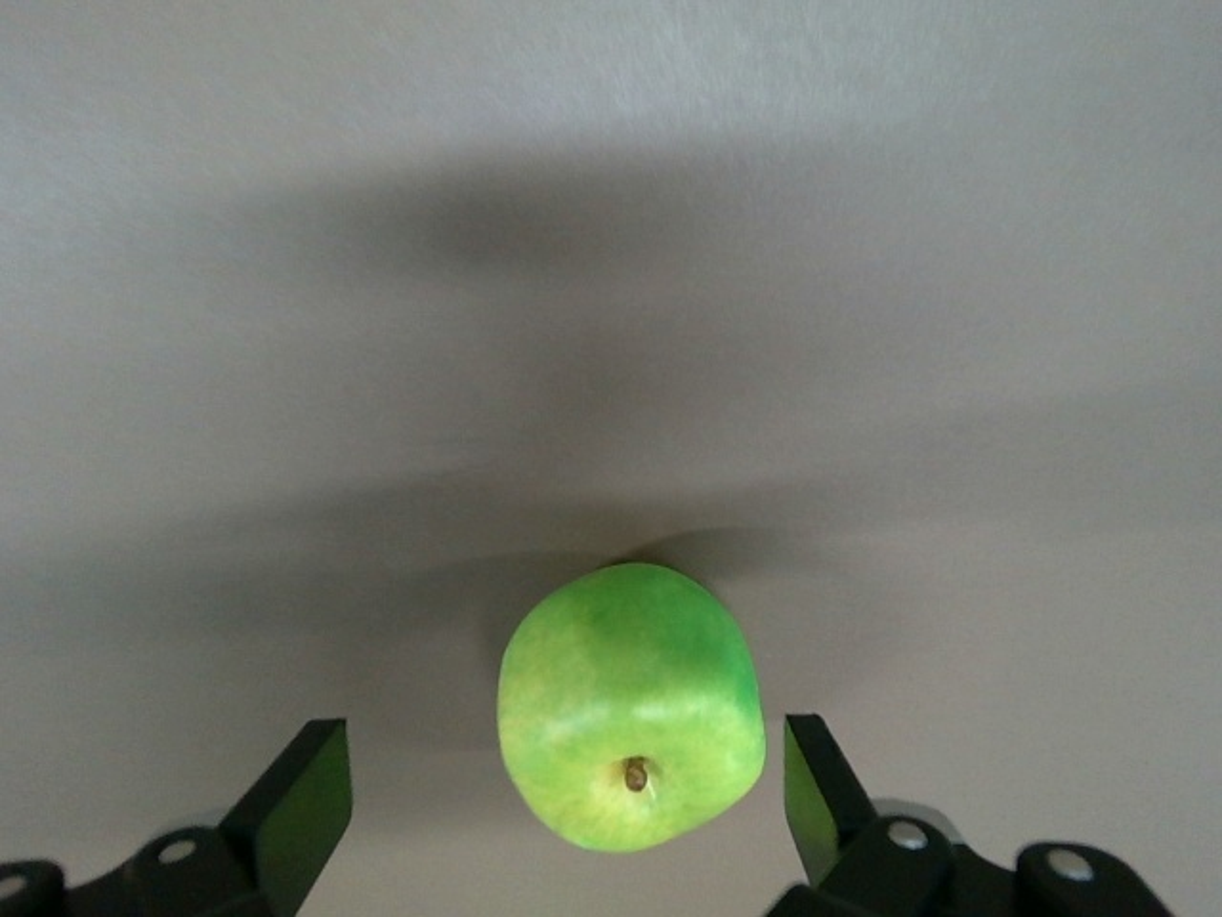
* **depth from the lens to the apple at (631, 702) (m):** 0.195
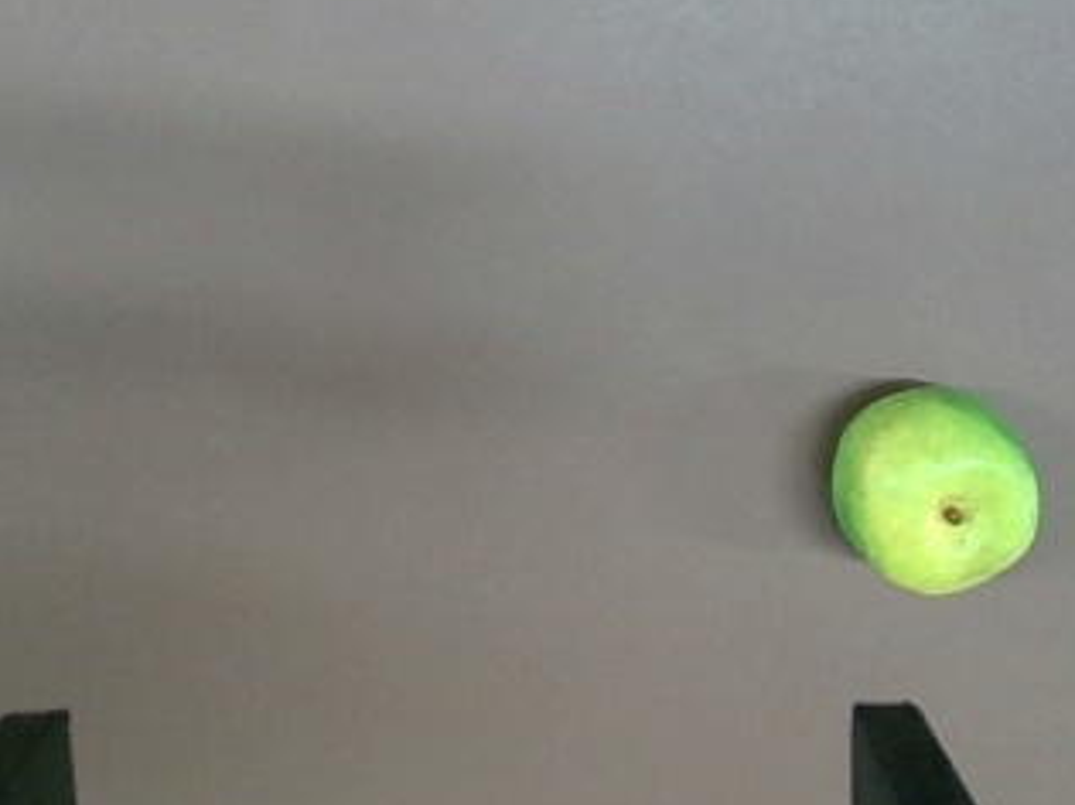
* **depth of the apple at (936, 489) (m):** 0.512
